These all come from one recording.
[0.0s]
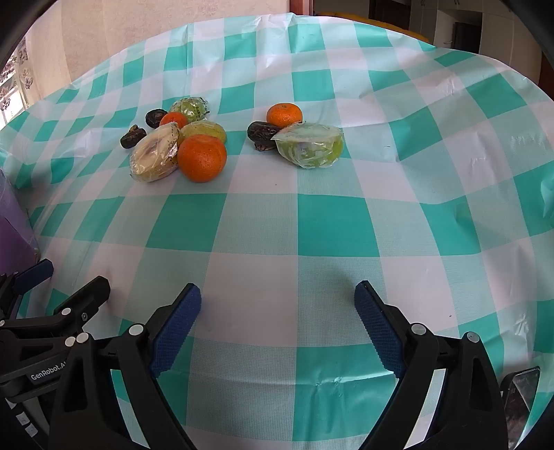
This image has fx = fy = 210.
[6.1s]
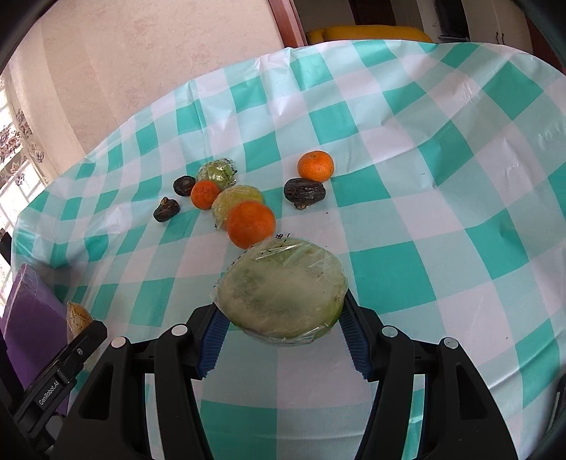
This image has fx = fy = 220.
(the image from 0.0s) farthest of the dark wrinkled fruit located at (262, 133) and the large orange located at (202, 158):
the dark wrinkled fruit
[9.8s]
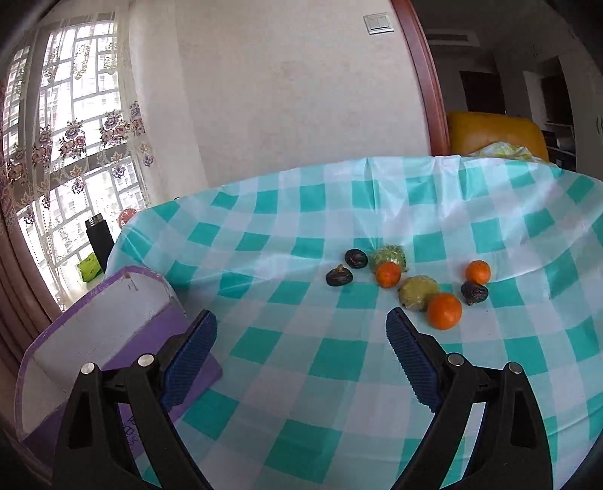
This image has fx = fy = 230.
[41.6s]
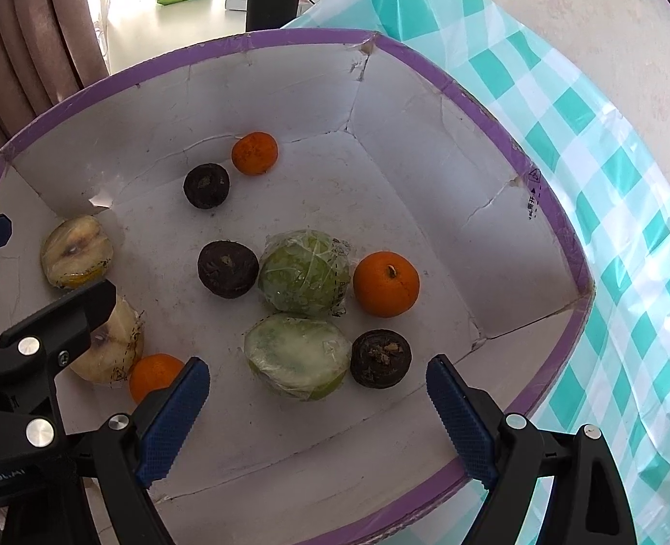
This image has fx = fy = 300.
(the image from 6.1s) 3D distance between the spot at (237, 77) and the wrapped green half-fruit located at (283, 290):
0.365 m
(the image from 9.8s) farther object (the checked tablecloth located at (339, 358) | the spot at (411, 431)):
the checked tablecloth located at (339, 358)
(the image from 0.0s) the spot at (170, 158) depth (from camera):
0.169 m
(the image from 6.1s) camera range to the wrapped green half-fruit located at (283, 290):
0.097 m
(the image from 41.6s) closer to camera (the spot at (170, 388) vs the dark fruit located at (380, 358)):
the spot at (170, 388)
